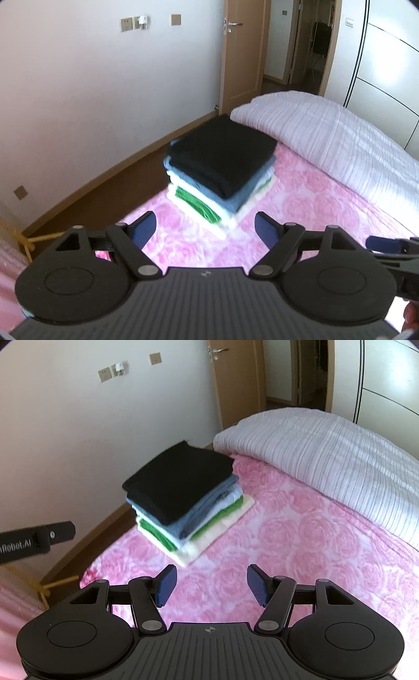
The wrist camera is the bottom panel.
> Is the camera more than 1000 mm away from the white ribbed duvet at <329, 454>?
No.
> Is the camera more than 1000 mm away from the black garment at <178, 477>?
No.
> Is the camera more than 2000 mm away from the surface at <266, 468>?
No.
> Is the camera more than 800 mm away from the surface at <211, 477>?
No.
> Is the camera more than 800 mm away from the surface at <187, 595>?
No.
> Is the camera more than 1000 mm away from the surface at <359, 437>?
No.
